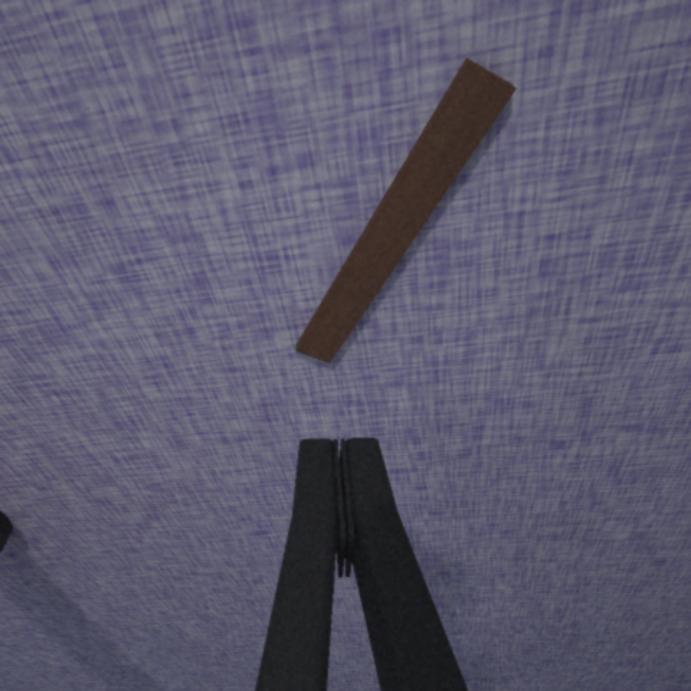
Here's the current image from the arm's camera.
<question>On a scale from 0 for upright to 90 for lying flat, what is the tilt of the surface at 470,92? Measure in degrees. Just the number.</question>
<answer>90</answer>
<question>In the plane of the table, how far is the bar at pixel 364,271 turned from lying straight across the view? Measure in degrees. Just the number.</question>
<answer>63</answer>
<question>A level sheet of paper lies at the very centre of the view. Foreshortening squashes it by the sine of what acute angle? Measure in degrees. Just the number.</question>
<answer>48</answer>
